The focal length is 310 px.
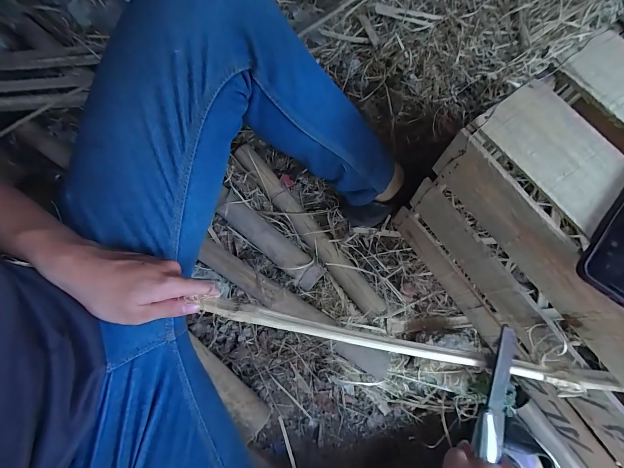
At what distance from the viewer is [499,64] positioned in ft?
2.48

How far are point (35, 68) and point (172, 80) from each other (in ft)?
2.06

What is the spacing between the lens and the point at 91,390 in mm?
315

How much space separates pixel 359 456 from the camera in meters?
0.55

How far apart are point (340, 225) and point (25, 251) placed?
491mm

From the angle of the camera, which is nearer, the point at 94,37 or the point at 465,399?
the point at 465,399

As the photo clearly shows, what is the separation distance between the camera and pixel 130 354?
0.36 m

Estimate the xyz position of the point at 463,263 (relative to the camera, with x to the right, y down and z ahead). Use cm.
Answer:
(24.6, 4.7, 50.6)

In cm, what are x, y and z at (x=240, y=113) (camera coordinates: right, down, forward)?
(-8.7, -14.6, 37.6)

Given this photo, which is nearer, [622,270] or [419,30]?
[622,270]

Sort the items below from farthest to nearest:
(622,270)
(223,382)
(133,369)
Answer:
(223,382) > (133,369) > (622,270)

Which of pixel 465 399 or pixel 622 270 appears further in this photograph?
pixel 465 399

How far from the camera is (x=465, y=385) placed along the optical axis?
21.56 inches

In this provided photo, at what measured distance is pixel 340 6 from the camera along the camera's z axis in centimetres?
78.1

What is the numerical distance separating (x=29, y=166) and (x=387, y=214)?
0.75 metres

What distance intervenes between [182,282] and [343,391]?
15.03 inches

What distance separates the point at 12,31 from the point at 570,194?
109.0 cm

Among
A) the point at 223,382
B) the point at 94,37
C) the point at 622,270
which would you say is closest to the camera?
the point at 622,270

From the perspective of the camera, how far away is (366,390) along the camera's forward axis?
0.57 m

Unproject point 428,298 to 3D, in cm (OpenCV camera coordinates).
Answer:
(23.2, 12.9, 62.3)

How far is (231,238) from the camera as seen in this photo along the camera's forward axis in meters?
0.66

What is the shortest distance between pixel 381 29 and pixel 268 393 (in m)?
0.88

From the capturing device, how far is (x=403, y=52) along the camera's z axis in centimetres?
77.6
